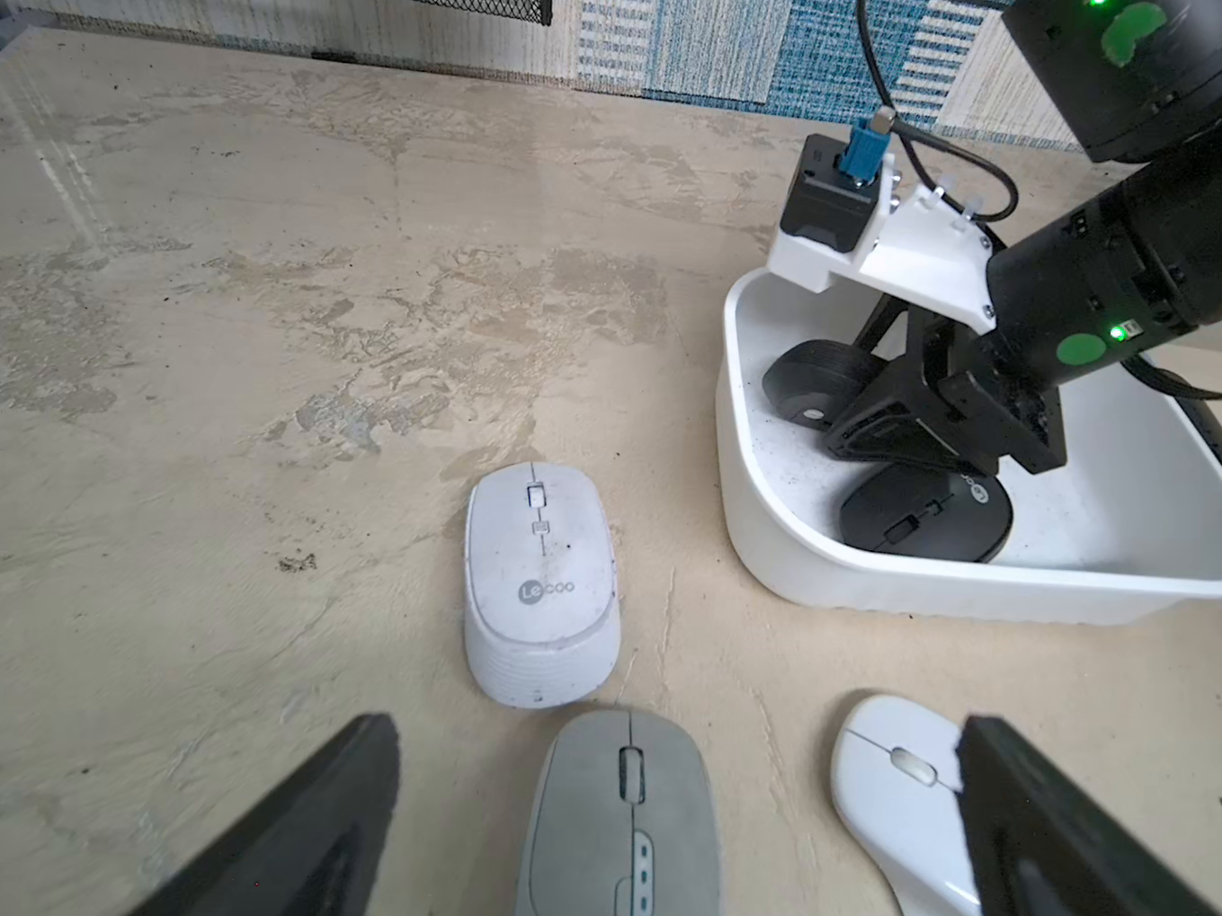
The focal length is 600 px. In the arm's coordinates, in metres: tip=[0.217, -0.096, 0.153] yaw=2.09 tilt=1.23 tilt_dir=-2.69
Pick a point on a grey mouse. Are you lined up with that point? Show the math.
Grey mouse: pixel (625, 840)
Where the gripper would land if it went straight down: (608, 863)
Gap right in the image ≈ 0.004 m
Gap up in the image ≈ 0.006 m
Image right, in the arm's axes = (cos(yaw), sin(yaw)) = (cos(2.09), sin(2.09)) = (-0.496, 0.868)
Image up, in the arm's axes = (-sin(yaw), cos(yaw)) = (-0.868, -0.496)
Move = gap right * image right + gap up * image up = 0.004 * (-0.496, 0.868) + 0.006 * (-0.868, -0.496) = (-0.007, 0.000) m
New position = tip + move = (0.217, -0.096) + (-0.007, 0.000) = (0.210, -0.096) m
Length of the move = sqrt((-0.007)^2 + 0.000^2) = 0.007 m
Lined up (within 0.02 m)? 0.007 < 0.02, so yes
